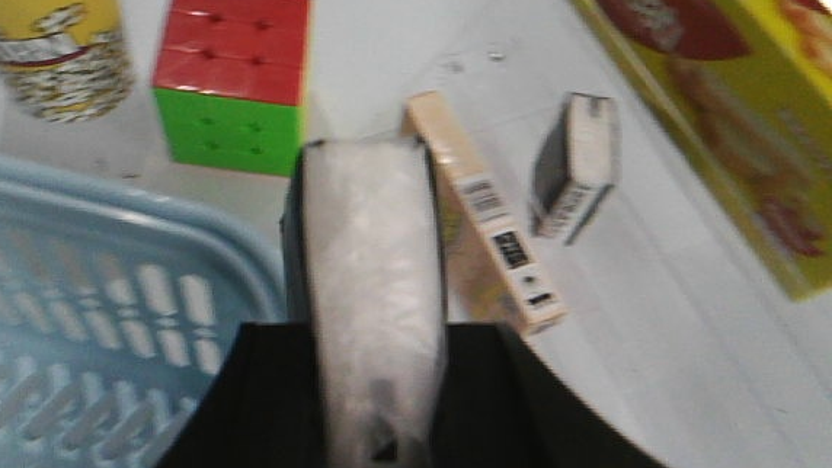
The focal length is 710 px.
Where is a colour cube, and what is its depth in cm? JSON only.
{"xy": [229, 74], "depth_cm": 42.5}
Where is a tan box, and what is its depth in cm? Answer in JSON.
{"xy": [501, 282], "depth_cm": 39.2}
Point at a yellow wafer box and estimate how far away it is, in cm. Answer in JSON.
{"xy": [710, 28], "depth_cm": 32.0}
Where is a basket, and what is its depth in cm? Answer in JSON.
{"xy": [73, 304], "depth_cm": 35.5}
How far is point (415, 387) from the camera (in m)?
0.097
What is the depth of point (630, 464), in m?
0.079
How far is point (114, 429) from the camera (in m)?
0.403
